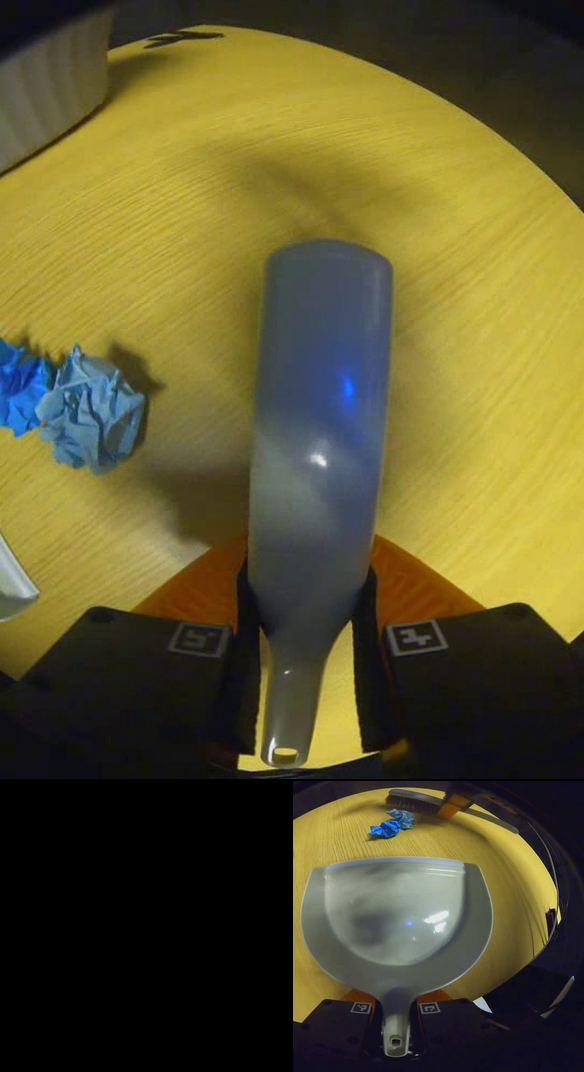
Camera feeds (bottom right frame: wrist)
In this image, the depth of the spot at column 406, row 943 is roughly 5 inches.
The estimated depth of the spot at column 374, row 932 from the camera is 5 inches.
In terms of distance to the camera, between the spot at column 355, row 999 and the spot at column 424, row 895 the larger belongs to the spot at column 424, row 895.
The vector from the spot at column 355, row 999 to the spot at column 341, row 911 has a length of 4 inches.
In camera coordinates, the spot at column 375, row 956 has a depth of 5 inches.
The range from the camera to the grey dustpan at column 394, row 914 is 5 inches.
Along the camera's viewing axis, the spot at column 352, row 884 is 4 inches out.
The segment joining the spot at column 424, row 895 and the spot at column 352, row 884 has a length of 3 inches.
